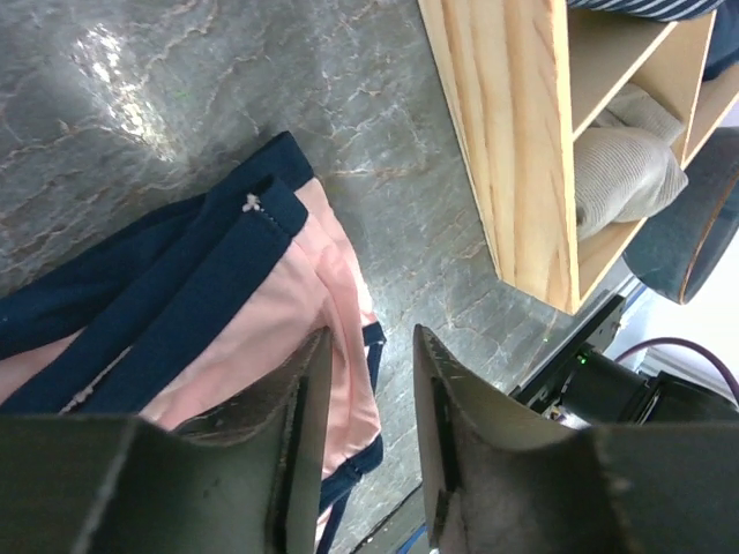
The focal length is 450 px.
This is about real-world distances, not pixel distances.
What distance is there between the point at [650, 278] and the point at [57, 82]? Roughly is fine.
385 mm

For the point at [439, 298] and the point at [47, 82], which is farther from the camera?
The point at [439, 298]

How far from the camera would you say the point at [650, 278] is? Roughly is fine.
352 mm

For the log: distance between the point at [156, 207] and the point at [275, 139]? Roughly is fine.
38 mm

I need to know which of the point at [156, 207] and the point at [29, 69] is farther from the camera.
The point at [156, 207]

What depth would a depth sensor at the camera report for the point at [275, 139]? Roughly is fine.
130 mm

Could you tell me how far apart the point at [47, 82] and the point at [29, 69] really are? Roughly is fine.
3 mm

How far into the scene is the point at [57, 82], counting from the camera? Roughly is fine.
94 mm

